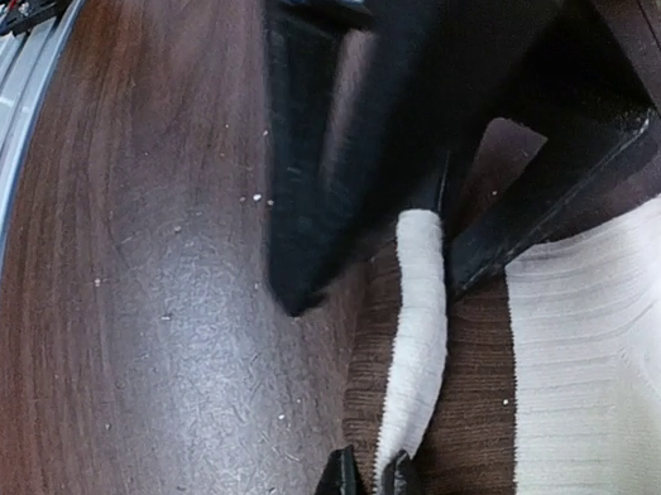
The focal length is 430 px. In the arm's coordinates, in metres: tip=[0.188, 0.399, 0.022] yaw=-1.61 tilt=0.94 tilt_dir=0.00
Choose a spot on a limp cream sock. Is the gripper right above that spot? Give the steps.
Limp cream sock: at (637, 313)
Spot straight below the gripper: (372, 467)
Gap right in the picture ~ 0.083 m
Gap up in the picture ~ 0.036 m
Picture right, in the arm's axes = (cos(yaw), sin(yaw)) = (cos(-1.61), sin(-1.61)) = (-0.039, -0.999)
Picture up, in the arm's axes = (-sin(yaw), cos(yaw)) = (0.999, -0.039)
Move = gap right * picture right + gap up * picture up = 0.083 * (-0.039, -0.999) + 0.036 * (0.999, -0.039) = (0.033, -0.084) m
New position = tip + move = (0.188, 0.399) + (0.033, -0.084) = (0.221, 0.315) m
Length of the move = sqrt(0.033**2 + (-0.084)**2) = 0.090 m
Lined up (within 0.02 m)? 0.090 >= 0.02, so no
